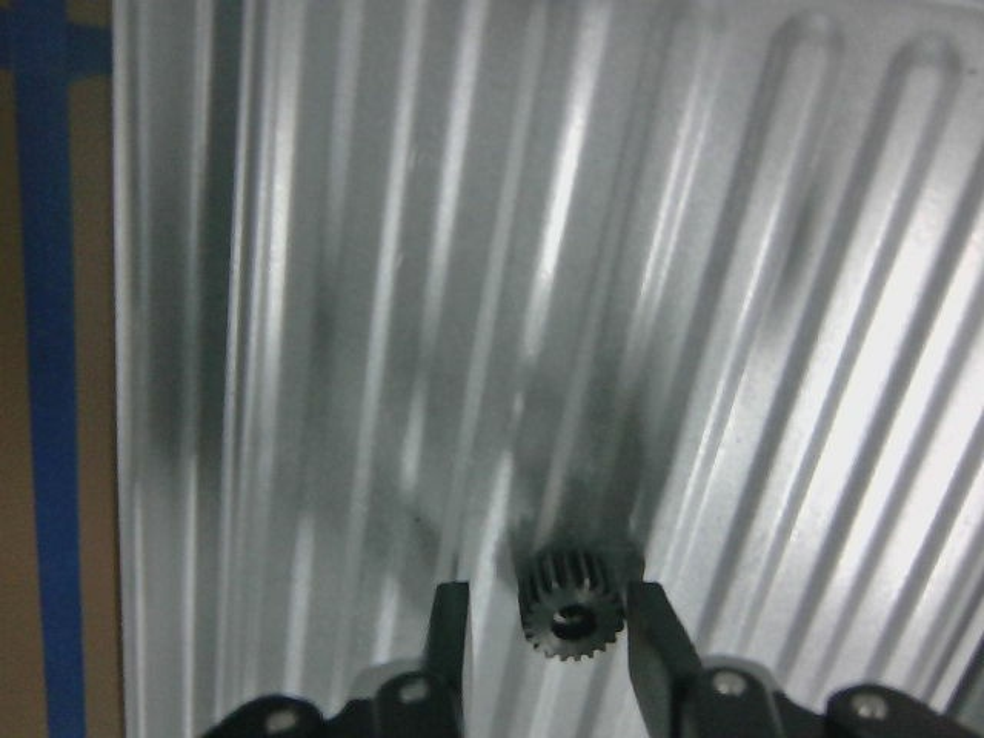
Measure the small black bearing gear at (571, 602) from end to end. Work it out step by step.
Real size ≈ 2.2 cm
Opposite edges: (571, 549), (571, 657)
Size in pixels = 657 - 549 = 108 px
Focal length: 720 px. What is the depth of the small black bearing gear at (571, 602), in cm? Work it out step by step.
Distance = focal length × real size / size in pixels = 720 × 2.2 / 108 = 14.7 cm
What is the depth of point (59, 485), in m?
0.15
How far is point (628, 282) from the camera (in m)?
0.13
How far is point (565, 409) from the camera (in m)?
0.14
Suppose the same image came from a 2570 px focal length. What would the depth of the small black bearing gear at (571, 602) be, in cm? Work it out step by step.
Distance = focal length × real size / size in pixels = 2570 × 2.2 / 108 = 52.4 cm
